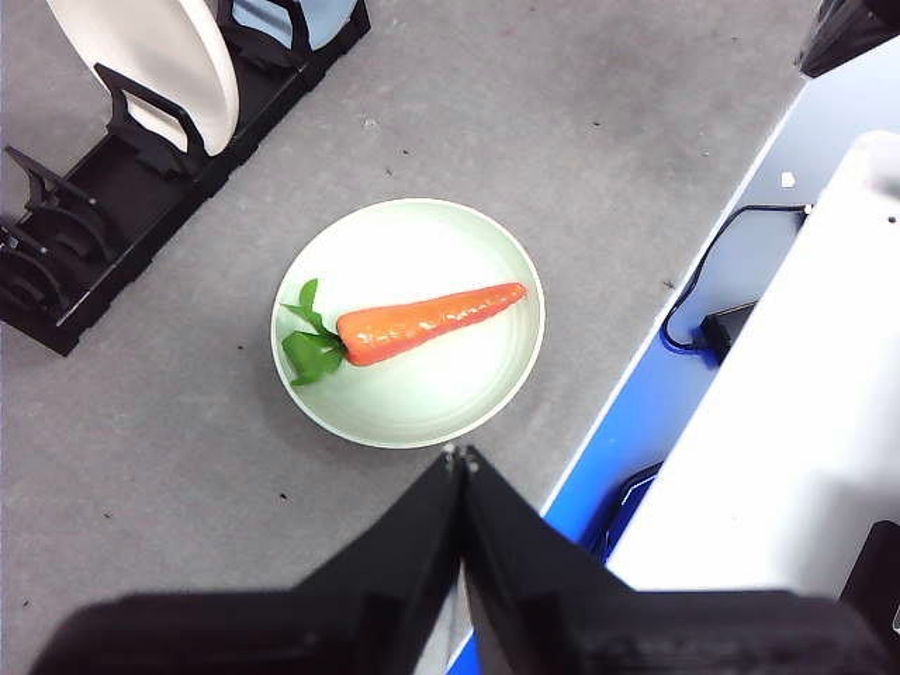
**How should the carrot at <376, 333> be displaced, using the camera's left/right, up/down and forward/back directions, so that it sits where the plate at <404, 249> is? Answer in m. A rough figure will do.**
Right by 0.02 metres, then up by 0.07 metres, then forward by 0.05 metres.

**I'm curious, is the plate at <404, 249> wider than 0.5 metres? (Y/N)**
N.

